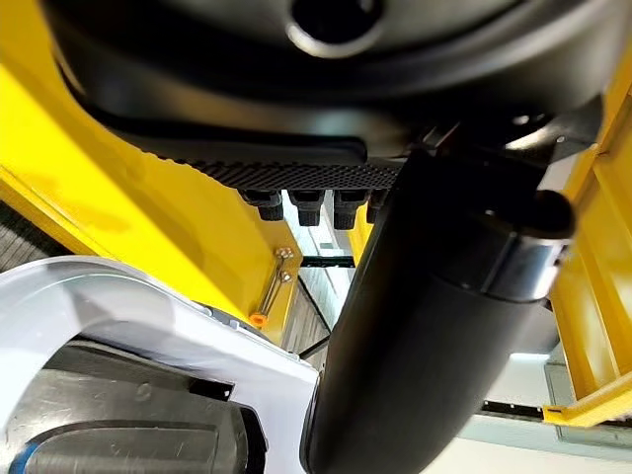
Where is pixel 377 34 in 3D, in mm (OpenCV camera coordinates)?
(7, -31, 43)

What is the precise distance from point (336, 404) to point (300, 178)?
2.46 inches

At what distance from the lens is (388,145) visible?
6.2 centimetres

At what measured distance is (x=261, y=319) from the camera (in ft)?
2.52

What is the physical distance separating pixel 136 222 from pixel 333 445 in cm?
45.8

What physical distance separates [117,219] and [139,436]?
0.992 feet

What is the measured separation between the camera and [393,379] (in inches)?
2.83

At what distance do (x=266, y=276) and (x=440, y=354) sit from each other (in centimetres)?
73.9

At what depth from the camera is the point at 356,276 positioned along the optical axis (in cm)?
8.1

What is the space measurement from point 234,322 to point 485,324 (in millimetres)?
201

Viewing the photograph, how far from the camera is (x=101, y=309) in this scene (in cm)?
12.3

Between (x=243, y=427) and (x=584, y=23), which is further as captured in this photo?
(x=243, y=427)

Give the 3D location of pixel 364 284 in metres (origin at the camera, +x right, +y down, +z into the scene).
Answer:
(0.009, 0.009, 0.075)

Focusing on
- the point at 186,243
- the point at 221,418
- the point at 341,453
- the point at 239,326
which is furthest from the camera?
the point at 186,243

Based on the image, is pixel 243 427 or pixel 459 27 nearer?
pixel 459 27

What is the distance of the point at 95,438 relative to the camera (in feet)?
0.60

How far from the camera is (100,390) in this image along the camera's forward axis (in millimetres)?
185

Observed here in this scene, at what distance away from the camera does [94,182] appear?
37.4cm

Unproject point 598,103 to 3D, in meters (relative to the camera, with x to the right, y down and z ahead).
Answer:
(0.047, -0.025, 0.052)

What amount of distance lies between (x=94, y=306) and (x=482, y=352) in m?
0.14

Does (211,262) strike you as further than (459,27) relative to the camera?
Yes

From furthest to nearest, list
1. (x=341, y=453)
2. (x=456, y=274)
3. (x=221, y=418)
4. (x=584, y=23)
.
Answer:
(x=221, y=418) > (x=341, y=453) > (x=456, y=274) > (x=584, y=23)

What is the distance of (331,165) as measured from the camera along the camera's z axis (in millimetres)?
71
